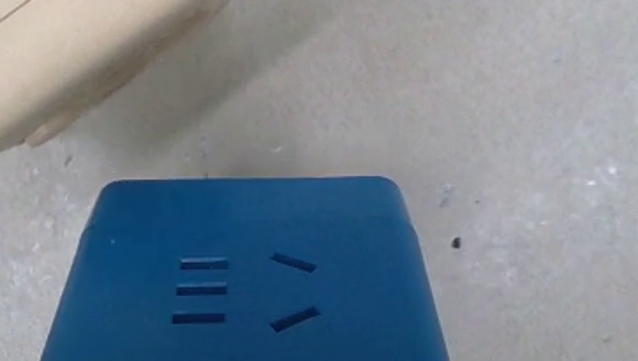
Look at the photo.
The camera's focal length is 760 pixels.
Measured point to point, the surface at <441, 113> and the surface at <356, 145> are 0.023 m apart.
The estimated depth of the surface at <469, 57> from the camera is 0.190 m.
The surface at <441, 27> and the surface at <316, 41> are 0.031 m apart.
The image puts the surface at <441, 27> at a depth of 0.189 m.
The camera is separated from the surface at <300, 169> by 0.190 m.
